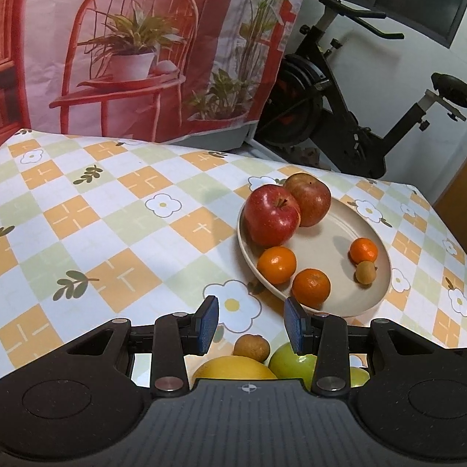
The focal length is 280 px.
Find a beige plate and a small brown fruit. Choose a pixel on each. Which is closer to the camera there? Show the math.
Beige plate: pixel (321, 247), depth: about 33.5 cm
Small brown fruit: pixel (252, 346), depth: about 20.5 cm
Compare the depths: 20.5 < 33.5
Answer: small brown fruit
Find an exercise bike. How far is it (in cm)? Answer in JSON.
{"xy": [295, 116], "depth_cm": 125.4}
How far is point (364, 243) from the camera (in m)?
0.320
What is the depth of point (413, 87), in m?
1.038
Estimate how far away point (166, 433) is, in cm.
4.3
